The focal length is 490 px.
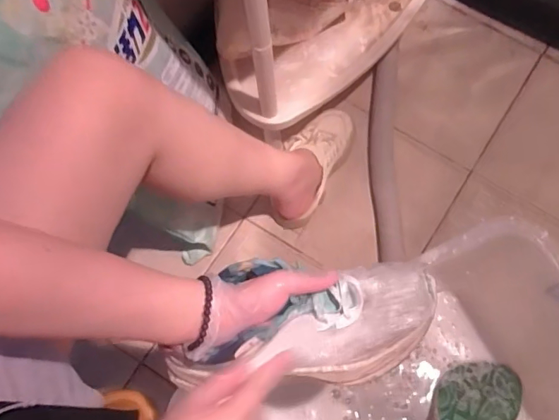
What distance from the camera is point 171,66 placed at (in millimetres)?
755

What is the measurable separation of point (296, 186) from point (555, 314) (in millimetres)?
466

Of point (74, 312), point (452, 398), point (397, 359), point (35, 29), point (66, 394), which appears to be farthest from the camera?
point (452, 398)

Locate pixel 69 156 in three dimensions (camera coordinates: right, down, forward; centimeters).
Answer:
(-18.6, -4.4, 47.0)

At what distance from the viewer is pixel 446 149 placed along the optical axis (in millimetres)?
946

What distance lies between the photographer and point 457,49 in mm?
971

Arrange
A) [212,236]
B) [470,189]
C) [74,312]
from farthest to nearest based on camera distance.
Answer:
[470,189] → [212,236] → [74,312]

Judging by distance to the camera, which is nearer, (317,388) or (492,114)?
(317,388)

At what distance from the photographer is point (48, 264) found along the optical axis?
0.359 meters

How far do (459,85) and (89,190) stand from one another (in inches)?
29.90

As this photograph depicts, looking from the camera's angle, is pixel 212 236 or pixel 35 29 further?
pixel 212 236

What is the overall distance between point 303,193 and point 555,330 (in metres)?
0.467

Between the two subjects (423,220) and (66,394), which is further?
(423,220)

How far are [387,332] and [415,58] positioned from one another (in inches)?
27.08

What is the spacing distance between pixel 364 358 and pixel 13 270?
289mm

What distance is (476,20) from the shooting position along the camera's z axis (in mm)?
958

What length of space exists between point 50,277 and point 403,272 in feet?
0.953

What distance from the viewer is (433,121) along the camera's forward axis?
0.955 metres

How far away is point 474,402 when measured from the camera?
25.14 inches

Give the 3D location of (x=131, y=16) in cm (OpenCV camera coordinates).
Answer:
(-18.6, -24.3, 69.1)

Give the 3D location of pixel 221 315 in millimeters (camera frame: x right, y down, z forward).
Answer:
(-47, 90, 407)

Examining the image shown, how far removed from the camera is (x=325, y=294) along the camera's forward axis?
0.451 m

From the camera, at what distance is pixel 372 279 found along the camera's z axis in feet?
1.459
